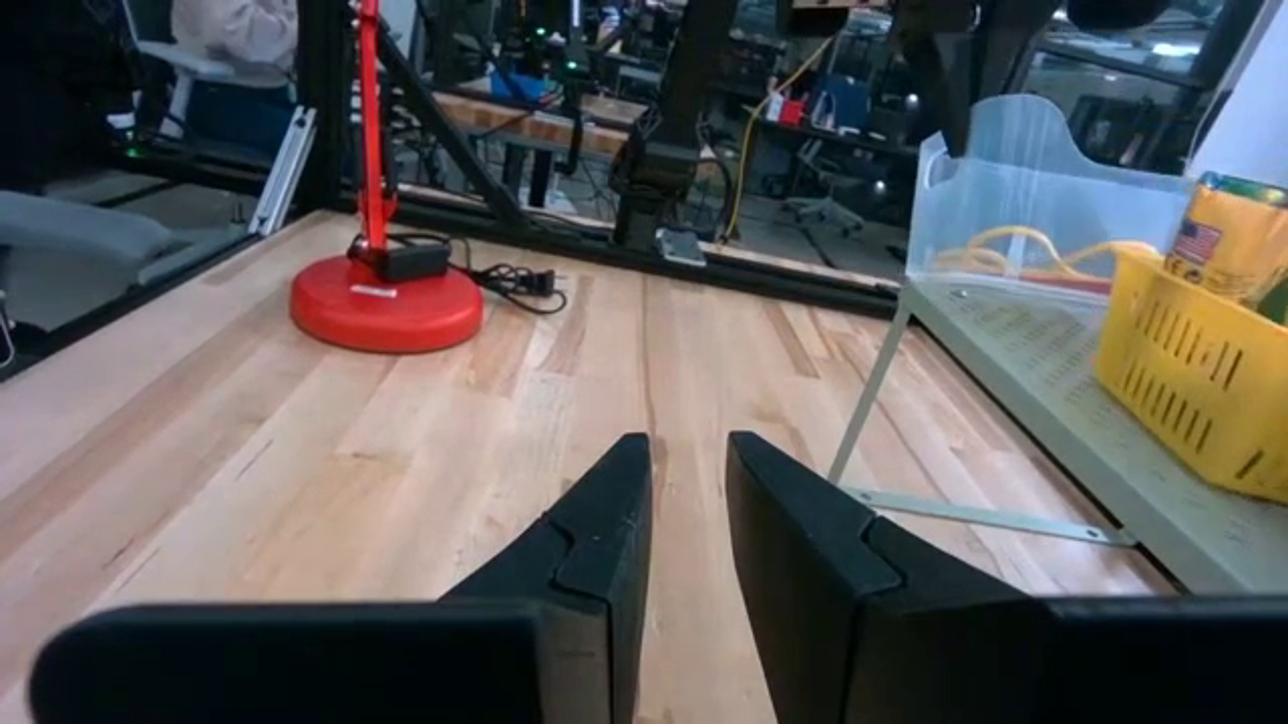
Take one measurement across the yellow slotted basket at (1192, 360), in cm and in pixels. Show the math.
Real size ≈ 5.5 cm
Opposite edges: (1165, 443), (1242, 308)
Size in pixels = √((1242 - 1165)² + (443 - 308)²) = 155 px
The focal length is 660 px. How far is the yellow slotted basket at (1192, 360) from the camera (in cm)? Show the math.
Depth = focal length · real size / size in pixels = 660 · 5.5 / 155 = 23.4 cm
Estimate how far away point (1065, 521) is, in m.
0.471
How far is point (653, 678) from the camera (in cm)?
28.8
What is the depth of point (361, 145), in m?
0.516
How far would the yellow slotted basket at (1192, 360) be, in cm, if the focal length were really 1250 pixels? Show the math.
Depth = focal length · real size / size in pixels = 1250 · 5.5 / 155 = 44.4 cm
